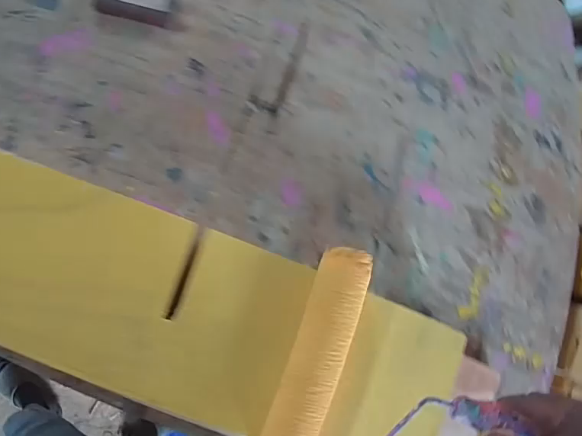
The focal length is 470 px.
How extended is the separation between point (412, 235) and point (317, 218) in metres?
0.156

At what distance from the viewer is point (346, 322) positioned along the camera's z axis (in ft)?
1.555

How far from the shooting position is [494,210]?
75.9 cm

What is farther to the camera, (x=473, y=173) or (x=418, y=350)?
(x=473, y=173)

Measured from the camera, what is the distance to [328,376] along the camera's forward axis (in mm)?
458

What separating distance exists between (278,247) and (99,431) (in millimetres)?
1006

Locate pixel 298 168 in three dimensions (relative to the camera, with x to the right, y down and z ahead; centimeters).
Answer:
(1.1, -6.8, 64.9)

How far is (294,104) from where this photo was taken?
669 mm

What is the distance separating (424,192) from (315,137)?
193mm

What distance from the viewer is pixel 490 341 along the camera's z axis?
0.702 metres

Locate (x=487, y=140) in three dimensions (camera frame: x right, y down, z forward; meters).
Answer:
(0.361, -0.141, 0.788)

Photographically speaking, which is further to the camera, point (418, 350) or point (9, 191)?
point (418, 350)

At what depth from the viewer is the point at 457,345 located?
57.6 cm

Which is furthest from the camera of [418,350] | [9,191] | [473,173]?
[473,173]

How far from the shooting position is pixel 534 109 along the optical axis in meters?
0.854

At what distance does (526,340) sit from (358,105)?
48.2 cm

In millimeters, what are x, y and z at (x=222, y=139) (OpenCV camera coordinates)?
(-89, -105, 618)

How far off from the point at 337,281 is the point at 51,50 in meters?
0.484

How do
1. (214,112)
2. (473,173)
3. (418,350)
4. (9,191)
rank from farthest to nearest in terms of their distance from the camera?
1. (473,173)
2. (214,112)
3. (418,350)
4. (9,191)

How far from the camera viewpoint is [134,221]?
470 millimetres

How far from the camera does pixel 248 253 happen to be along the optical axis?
0.507 metres

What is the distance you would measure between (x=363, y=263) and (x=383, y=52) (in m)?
0.418

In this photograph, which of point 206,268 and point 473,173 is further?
point 473,173
